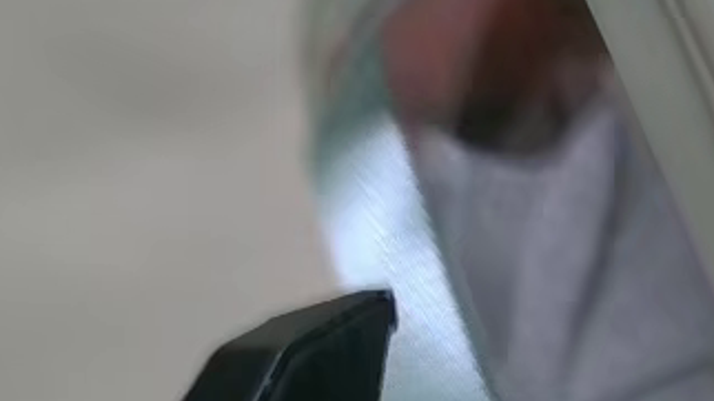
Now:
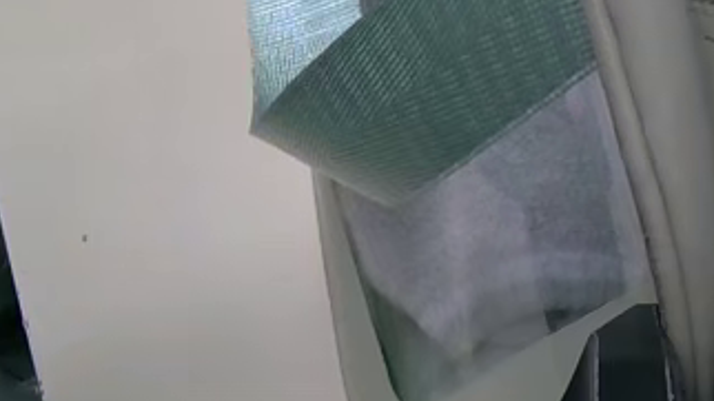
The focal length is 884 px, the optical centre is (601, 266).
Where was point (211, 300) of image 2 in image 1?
out of view
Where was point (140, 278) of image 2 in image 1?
out of view
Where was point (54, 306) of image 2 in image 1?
out of view
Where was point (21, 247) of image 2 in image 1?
out of view
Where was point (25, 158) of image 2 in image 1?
out of view
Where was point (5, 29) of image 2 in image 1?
out of view
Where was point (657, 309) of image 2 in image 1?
on the gripper
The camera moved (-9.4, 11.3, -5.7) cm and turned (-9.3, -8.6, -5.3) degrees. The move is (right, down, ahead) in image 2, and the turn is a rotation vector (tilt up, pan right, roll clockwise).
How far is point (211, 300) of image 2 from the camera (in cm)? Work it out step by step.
Match in image 1: out of view, so can't triangulate
Depth by eye ≈ 20.7 cm
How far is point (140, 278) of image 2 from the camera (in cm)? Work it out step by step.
Match in image 1: out of view, so can't triangulate
Depth by eye ≈ 20.3 cm
